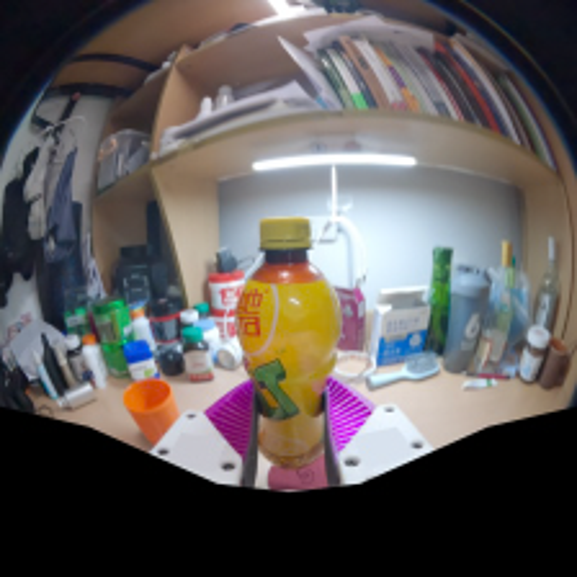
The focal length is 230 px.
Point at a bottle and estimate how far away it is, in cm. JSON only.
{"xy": [287, 312], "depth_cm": 8.7}
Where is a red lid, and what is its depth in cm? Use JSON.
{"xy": [238, 274], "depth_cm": 58.5}
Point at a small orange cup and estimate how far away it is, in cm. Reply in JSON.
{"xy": [150, 403], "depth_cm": 24.9}
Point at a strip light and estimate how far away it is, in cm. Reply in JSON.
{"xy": [364, 158], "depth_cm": 33.8}
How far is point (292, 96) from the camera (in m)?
0.189
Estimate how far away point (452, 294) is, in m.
0.361
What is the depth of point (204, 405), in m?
0.338
